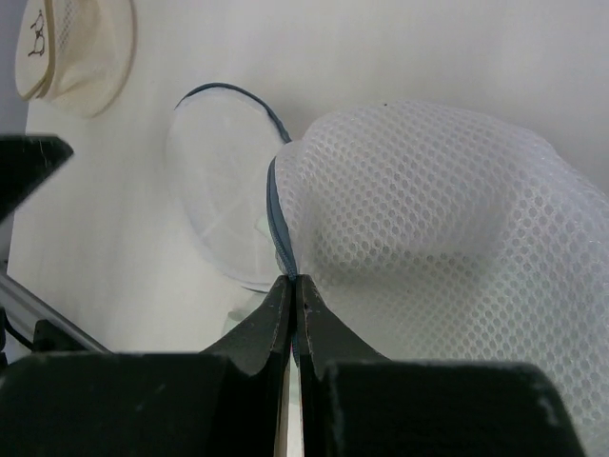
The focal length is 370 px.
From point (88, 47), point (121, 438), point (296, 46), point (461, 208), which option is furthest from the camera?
point (88, 47)

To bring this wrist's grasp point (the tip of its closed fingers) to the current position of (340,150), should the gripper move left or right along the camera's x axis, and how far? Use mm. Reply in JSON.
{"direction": "right", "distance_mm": 21}

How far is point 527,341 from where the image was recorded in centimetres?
15.9

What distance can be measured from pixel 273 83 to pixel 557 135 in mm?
203

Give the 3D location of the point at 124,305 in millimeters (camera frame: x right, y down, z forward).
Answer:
(-197, 80, 405)

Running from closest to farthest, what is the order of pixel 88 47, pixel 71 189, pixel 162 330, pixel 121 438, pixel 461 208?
pixel 121 438
pixel 461 208
pixel 162 330
pixel 88 47
pixel 71 189

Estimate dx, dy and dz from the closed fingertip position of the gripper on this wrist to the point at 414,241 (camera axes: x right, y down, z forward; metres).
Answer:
(0.053, -0.016, 0.017)

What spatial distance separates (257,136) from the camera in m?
0.285

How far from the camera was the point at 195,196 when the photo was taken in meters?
0.331

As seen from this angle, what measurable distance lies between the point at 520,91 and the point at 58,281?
53.7cm

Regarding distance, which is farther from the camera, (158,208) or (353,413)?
(158,208)

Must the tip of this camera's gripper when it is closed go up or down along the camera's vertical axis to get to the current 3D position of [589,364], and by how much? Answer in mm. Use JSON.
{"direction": "down", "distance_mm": 33}

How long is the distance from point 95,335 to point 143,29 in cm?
34.7

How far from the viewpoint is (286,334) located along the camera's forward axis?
0.289ft

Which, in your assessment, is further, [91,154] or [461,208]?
[91,154]

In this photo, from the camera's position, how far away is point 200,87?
1.127 ft

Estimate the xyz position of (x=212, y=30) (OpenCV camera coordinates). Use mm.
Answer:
(-84, -183, 337)

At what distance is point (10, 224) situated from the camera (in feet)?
1.815

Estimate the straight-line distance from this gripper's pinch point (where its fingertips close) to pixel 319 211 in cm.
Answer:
3.7

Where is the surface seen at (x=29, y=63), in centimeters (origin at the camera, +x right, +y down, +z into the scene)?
(-34.1, -20.9, 45.7)

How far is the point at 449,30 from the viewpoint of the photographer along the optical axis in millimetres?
232

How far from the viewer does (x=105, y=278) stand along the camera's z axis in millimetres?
424

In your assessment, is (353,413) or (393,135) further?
(393,135)

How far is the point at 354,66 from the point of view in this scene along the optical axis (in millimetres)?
265

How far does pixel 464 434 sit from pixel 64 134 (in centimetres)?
56.1

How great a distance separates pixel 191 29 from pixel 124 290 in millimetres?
278

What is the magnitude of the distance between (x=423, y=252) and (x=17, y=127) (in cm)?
66.6
